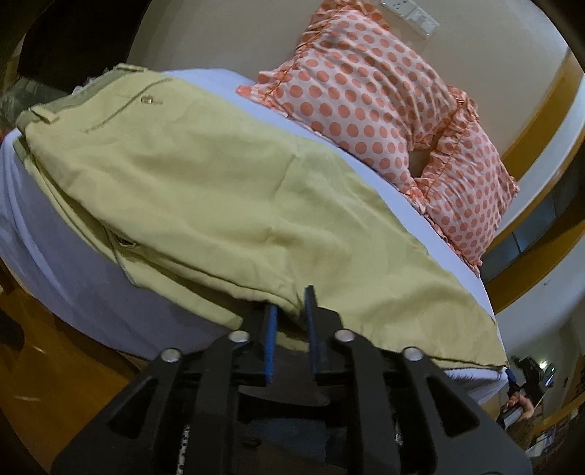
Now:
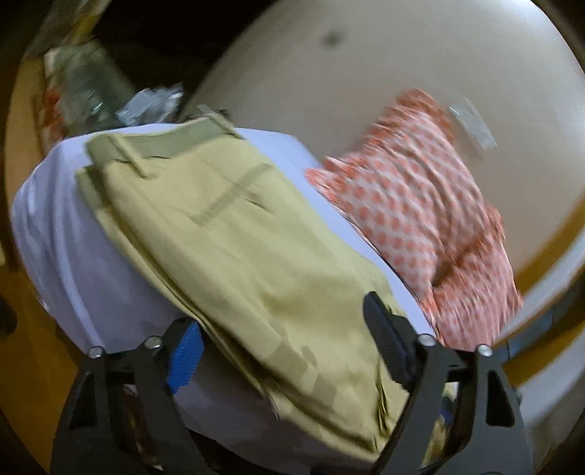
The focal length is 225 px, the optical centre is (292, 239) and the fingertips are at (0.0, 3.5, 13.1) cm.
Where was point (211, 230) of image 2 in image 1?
[99, 132]
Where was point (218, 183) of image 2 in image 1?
[117, 103]
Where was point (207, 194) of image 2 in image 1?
[106, 113]
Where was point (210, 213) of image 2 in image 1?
[103, 122]
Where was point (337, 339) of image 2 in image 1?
[251, 198]
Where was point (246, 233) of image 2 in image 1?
[135, 121]
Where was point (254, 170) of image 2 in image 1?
[153, 83]
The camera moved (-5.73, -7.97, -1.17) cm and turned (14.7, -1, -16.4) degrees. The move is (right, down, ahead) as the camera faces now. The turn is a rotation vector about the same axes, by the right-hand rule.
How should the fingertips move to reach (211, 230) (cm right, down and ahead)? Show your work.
In image 1: (99, 132)
Lens distortion: too large to triangulate
Depth by eye ≈ 14.0 cm
Right of the camera ≈ -5.3 cm
Down from the camera ≈ -0.6 cm
Offset = (right, down, depth) - fingertips = (-5.3, -0.6, 14.0) - (0.0, 3.5, 13.1) = (-5.3, -4.1, 0.9) cm
Between the fingers? no
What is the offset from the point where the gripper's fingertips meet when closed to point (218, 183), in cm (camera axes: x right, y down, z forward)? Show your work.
In image 1: (117, 103)
Lens distortion: too large to triangulate
Depth by eye ≈ 17.0 cm
Right of the camera ≈ -6.0 cm
Down from the camera ≈ -4.5 cm
Offset = (right, down, depth) - fingertips = (-6.0, -4.5, 17.0) - (0.0, 3.5, 13.1) = (-6.0, -8.0, 3.9) cm
Between the fingers? no
